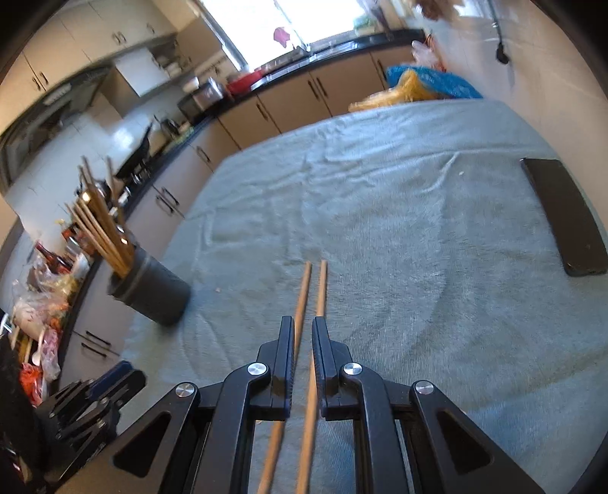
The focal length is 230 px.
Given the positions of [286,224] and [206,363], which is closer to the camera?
[206,363]

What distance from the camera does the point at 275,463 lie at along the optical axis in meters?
0.134

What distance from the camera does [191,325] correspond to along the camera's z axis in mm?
266

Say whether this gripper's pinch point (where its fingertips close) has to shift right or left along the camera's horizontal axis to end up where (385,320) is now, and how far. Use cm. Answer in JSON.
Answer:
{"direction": "right", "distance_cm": 6.7}

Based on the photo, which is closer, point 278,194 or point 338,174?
point 338,174

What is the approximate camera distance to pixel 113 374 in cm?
14.3

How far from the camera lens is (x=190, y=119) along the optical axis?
1.337 metres

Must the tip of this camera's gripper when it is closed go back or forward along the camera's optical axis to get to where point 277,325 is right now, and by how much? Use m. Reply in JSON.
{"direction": "forward", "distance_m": 0.084}

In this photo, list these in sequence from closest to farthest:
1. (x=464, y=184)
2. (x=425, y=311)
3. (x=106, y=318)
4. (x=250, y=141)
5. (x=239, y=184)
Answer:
1. (x=425, y=311)
2. (x=464, y=184)
3. (x=239, y=184)
4. (x=106, y=318)
5. (x=250, y=141)

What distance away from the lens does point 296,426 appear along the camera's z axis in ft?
0.491

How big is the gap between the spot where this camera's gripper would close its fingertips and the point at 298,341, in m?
0.071

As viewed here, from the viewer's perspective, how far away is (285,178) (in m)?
0.362

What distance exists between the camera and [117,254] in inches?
8.49

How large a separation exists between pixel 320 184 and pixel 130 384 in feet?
1.054

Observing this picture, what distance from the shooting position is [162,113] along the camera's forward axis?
1.448 metres

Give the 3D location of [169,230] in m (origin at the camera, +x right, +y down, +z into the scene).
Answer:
(-0.666, -0.163, 1.059)

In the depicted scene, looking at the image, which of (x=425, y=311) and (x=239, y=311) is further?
(x=239, y=311)

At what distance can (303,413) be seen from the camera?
15.4 cm

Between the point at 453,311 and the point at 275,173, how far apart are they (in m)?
0.350

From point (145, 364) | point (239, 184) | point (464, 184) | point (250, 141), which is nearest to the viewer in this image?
point (464, 184)

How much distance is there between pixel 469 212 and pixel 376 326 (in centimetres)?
14.7

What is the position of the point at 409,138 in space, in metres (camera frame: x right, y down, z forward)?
(0.164, -0.185, 0.286)

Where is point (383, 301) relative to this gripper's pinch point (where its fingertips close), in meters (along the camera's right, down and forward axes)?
(0.068, -0.005, 0.052)

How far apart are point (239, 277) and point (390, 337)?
0.184m

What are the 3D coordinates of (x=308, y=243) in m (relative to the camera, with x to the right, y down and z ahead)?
(0.010, -0.021, 0.255)

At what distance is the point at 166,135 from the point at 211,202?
1633mm

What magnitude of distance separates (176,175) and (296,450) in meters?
1.324
